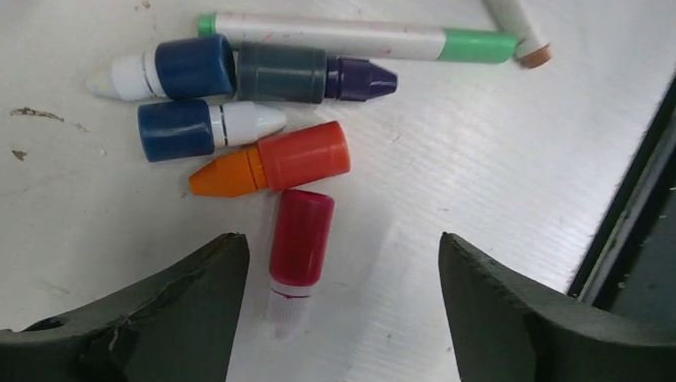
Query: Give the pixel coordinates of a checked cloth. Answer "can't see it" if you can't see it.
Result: can't see it
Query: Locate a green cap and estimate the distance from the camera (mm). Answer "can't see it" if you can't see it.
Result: (479, 45), 172 millimeters
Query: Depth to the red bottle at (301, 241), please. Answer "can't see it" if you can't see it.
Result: 161 millimeters
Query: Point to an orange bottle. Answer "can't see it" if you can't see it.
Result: (271, 164)
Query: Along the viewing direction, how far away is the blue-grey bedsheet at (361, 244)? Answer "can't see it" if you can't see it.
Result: can't see it
